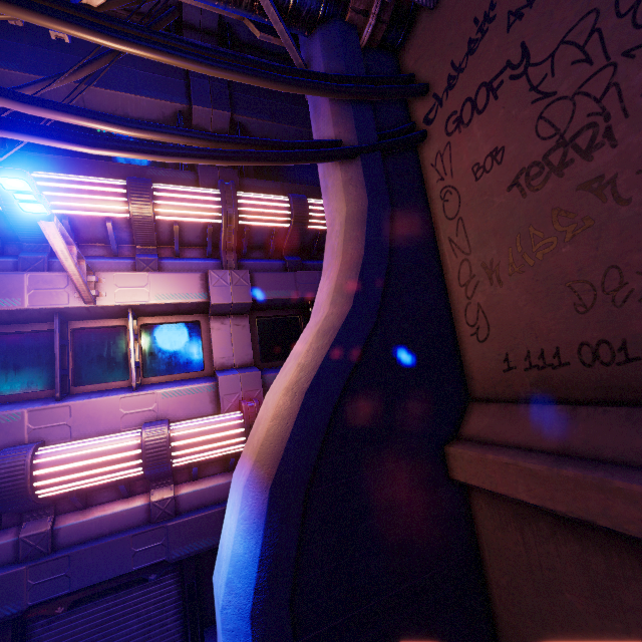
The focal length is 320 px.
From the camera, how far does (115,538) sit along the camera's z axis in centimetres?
543

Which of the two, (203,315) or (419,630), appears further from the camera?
(203,315)

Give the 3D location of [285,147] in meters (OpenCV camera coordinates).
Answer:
(-0.50, -2.44, 4.53)

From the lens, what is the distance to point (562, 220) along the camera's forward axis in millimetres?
3727

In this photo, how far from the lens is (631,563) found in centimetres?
301

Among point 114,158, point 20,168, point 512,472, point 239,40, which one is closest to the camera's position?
point 20,168

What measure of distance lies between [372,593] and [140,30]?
7.22 m

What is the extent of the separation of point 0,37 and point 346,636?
11409 mm

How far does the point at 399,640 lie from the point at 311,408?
302 centimetres

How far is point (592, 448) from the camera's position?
3.30m

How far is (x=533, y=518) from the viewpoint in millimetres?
3834

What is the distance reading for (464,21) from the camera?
470cm

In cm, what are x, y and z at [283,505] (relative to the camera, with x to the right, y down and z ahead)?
(-40, 195, 340)

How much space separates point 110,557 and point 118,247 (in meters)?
5.69

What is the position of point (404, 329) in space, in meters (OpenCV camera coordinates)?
(1.26, 0.13, 4.82)

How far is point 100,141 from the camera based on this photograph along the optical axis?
132 inches

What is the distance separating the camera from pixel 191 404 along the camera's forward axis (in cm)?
627

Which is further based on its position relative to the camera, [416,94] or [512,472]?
[416,94]

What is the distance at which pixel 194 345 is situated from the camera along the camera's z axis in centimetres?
717

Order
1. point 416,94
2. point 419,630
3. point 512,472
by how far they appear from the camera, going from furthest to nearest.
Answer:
point 416,94, point 419,630, point 512,472

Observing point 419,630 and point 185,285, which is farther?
point 185,285

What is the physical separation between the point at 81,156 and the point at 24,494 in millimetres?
6594

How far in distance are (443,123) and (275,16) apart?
3014 millimetres
